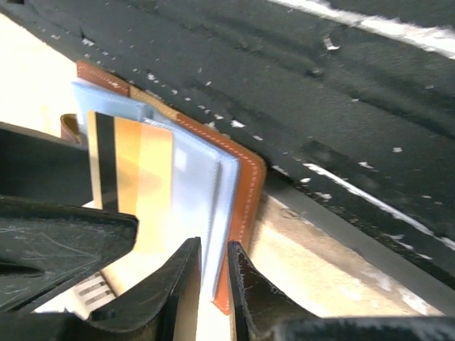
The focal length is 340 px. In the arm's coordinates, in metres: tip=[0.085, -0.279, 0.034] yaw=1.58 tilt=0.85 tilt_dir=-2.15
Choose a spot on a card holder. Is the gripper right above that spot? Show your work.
Card holder: pixel (248, 190)
Spot straight below the gripper: (243, 231)
Offset right in the picture ≈ 0.002 m
Offset up in the picture ≈ 0.023 m
Picture right, in the arm's axes = (cos(yaw), sin(yaw)) = (cos(1.58), sin(1.58)) = (-0.009, 1.000)
Picture up, in the arm's axes = (-sin(yaw), cos(yaw)) = (-1.000, -0.009)
Move = offset right * picture right + offset up * picture up = 0.002 * (-0.009, 1.000) + 0.023 * (-1.000, -0.009) = (-0.023, 0.002) m
Target = tip + move = (0.085, -0.279) + (-0.023, 0.002) = (0.062, -0.277) m
Length of the move = sqrt((-0.023)^2 + 0.002^2) = 0.023 m
Lined up (within 0.02 m)? 0.023 >= 0.02, so no
